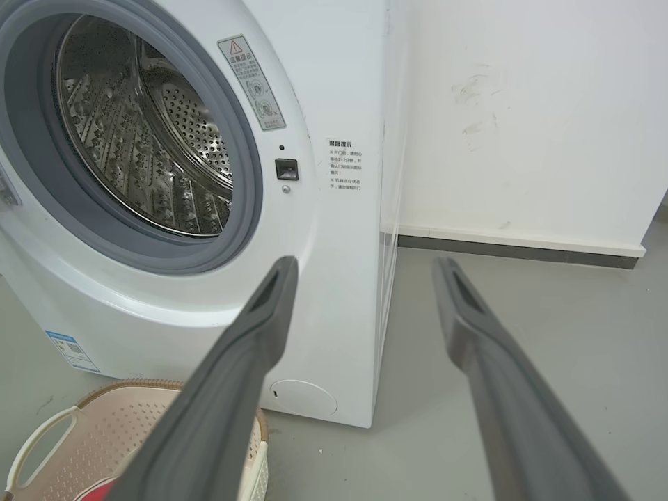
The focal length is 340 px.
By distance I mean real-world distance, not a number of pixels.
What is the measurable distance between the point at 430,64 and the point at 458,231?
0.453 meters

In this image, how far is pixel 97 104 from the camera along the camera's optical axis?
0.629m

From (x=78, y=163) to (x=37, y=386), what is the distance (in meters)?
0.501

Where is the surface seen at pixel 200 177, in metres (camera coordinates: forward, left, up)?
(0.832, 0.316, 0.176)

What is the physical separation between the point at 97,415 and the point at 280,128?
0.521 m

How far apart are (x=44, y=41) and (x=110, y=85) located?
28.2 cm

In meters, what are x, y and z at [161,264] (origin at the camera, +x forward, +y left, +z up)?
(0.483, 0.236, -0.019)

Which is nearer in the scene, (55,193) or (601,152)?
(55,193)

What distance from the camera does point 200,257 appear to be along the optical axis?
0.454 m

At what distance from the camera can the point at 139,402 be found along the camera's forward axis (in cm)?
55.6

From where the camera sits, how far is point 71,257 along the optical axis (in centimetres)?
52.4

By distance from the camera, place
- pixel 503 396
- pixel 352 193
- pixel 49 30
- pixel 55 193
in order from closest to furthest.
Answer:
1. pixel 503 396
2. pixel 352 193
3. pixel 49 30
4. pixel 55 193

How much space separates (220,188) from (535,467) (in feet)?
2.867

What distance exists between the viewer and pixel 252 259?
1.438 feet

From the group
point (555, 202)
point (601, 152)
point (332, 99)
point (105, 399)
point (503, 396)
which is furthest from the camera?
point (555, 202)

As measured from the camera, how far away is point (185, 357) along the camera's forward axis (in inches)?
22.52

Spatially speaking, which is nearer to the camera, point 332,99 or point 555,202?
point 332,99

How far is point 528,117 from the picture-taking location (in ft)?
2.489

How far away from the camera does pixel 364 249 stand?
0.362 meters

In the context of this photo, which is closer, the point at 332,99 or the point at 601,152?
the point at 332,99

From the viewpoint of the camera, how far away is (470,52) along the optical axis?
0.722 metres

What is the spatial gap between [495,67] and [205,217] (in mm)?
722

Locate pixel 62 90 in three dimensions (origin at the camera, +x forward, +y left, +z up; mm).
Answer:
(477, 372, 219)
